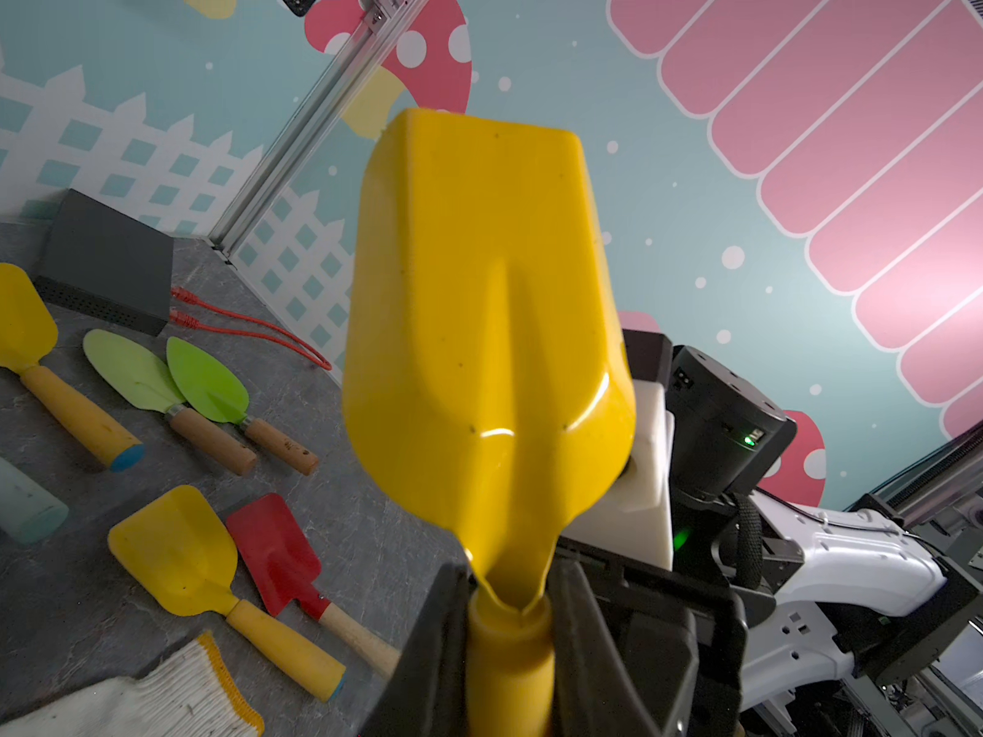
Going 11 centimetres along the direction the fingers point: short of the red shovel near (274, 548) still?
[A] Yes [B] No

[A]

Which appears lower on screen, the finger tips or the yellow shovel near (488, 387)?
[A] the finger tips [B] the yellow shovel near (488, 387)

[A]

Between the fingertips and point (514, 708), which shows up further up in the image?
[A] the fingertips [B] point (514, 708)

[A]

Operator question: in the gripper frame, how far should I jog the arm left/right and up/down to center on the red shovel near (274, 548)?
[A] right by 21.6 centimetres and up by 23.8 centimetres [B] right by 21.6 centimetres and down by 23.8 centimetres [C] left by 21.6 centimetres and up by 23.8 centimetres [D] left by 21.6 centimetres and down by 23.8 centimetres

[D]

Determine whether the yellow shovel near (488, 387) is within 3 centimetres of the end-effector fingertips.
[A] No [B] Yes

[A]

